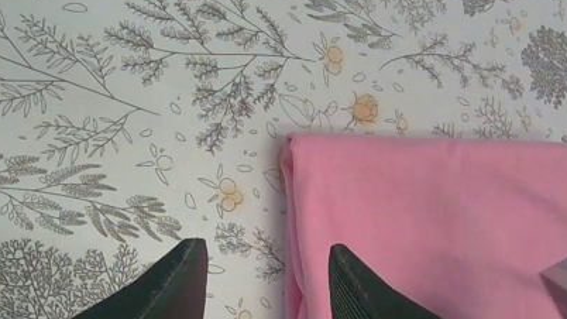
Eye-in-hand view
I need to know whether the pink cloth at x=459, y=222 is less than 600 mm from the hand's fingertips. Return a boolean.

True

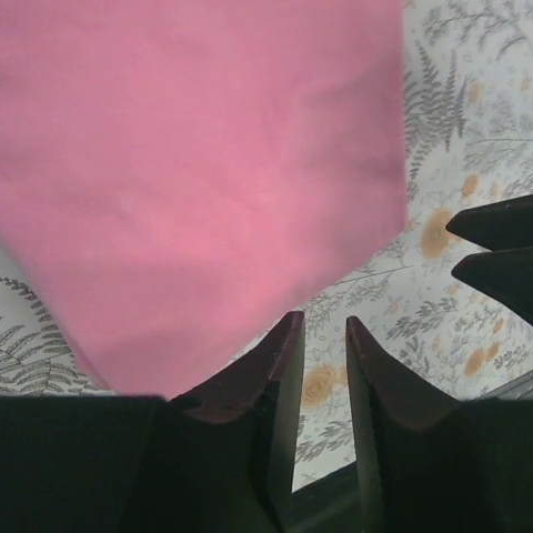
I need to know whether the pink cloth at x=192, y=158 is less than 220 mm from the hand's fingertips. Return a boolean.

True

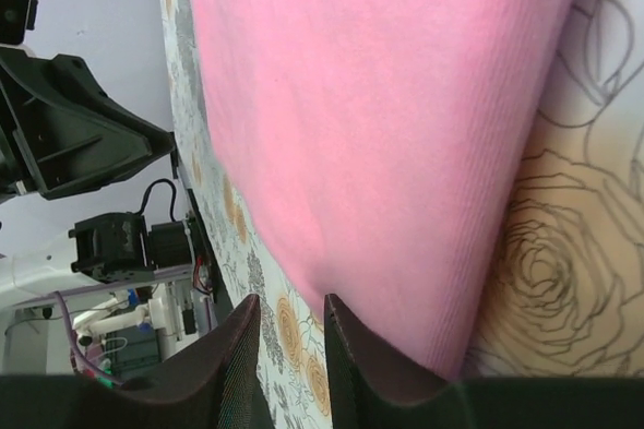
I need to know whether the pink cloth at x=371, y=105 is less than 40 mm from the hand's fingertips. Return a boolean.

False

